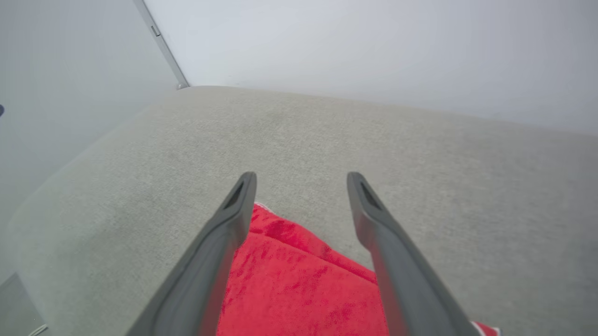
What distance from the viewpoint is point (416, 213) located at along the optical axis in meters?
0.23

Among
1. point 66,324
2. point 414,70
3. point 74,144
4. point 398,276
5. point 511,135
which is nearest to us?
point 398,276

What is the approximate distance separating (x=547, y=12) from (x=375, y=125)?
1.087 feet

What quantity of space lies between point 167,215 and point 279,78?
0.53 m

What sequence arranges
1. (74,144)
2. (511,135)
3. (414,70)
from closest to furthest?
1. (511,135)
2. (414,70)
3. (74,144)

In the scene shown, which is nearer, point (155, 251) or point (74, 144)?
point (155, 251)

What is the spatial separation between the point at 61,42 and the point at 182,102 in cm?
43.4

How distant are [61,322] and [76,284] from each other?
40 millimetres

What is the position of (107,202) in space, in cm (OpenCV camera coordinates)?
(-28.8, 5.6, 33.5)

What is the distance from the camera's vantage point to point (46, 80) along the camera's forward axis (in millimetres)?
595

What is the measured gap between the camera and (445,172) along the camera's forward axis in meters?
0.27

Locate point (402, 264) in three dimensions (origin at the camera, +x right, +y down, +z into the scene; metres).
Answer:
(0.031, 0.030, 0.067)

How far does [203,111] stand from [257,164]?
9.63 inches

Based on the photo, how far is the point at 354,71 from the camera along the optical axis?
1.840 ft

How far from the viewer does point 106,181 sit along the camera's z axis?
372 millimetres

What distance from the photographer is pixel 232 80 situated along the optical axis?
81.5cm

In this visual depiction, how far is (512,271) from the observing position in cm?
18.1

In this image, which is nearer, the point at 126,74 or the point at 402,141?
the point at 402,141

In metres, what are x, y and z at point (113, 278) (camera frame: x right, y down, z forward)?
(-0.212, 0.130, 0.252)

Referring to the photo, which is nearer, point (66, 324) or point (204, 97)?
point (66, 324)

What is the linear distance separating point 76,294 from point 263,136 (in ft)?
1.01

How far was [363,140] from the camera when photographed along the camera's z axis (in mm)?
328

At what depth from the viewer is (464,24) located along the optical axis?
1.315 feet
